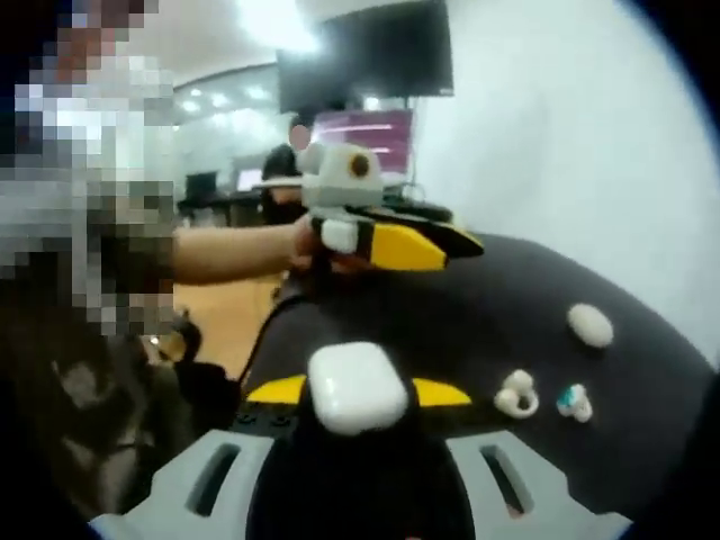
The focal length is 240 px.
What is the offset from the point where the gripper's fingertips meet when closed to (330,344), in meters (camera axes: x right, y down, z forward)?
(-0.032, -0.005, 0.030)

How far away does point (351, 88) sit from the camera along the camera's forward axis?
56.7 centimetres

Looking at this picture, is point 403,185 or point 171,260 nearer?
point 171,260

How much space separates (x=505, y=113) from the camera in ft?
2.159

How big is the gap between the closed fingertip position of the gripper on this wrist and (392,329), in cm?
5.4

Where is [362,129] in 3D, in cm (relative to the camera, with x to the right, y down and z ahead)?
(1.0, -43.6, 64.3)

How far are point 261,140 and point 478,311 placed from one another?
8.947ft

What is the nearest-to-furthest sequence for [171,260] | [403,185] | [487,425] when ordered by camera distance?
[487,425] < [171,260] < [403,185]

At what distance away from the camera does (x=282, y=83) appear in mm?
658

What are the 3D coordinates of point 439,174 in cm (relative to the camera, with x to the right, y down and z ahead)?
(49.2, -59.7, 133.2)

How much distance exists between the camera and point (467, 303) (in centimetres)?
22.4

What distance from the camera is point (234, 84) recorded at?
1883 mm

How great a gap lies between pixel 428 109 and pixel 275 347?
177.2 cm

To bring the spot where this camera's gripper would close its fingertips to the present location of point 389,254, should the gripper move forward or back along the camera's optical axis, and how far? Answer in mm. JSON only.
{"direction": "forward", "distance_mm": 24}

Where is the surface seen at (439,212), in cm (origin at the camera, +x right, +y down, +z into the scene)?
(43.4, -32.5, 122.3)

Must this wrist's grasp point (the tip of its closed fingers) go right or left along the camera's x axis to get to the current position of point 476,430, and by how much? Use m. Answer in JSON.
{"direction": "right", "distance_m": 0.029}

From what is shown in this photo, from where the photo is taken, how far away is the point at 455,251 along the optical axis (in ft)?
0.576

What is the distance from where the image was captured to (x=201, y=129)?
6.455 ft

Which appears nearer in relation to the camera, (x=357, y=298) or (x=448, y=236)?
(x=448, y=236)

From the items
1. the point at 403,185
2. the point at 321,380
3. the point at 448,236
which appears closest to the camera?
the point at 321,380

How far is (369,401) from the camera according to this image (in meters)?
0.082

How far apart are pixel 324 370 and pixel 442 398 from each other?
0.170ft

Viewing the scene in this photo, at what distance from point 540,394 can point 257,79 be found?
10.658 ft

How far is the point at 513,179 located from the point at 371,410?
0.941 metres

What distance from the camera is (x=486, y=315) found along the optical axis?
0.201 meters

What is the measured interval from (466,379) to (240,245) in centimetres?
27.7

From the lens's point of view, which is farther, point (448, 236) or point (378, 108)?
point (378, 108)
